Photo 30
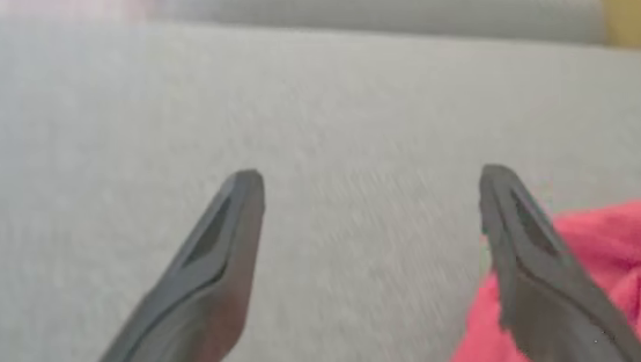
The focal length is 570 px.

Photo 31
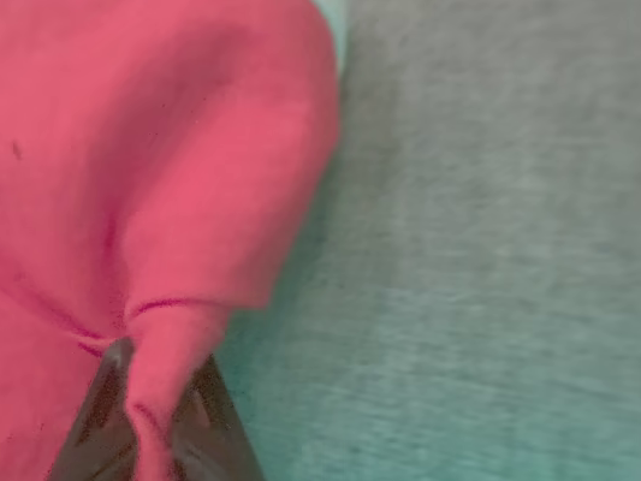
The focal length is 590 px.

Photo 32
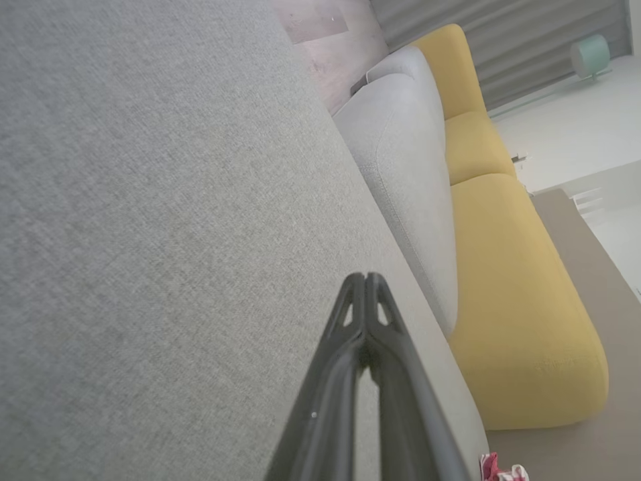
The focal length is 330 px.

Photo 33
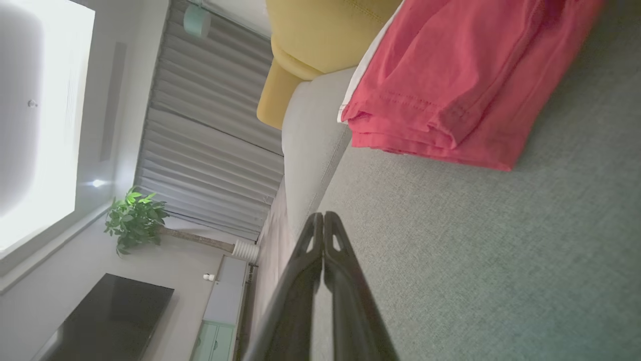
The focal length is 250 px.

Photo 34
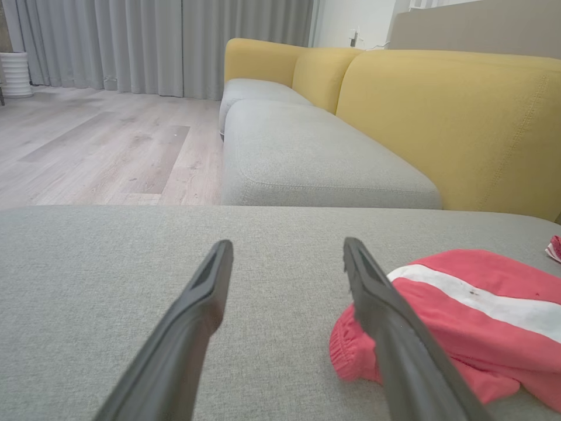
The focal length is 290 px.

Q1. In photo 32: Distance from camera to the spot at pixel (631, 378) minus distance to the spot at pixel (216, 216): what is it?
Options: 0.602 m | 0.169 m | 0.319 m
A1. 0.602 m

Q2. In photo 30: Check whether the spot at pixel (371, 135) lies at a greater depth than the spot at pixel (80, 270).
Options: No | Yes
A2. Yes

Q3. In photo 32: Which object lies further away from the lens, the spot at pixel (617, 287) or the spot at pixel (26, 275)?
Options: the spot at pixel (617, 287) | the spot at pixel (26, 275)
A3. the spot at pixel (617, 287)

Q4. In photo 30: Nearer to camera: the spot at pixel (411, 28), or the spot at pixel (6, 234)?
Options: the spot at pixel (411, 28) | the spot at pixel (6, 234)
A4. the spot at pixel (6, 234)

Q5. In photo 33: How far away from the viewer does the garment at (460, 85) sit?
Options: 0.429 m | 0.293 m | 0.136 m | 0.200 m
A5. 0.136 m

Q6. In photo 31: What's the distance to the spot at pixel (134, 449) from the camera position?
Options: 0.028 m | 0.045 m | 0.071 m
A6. 0.071 m

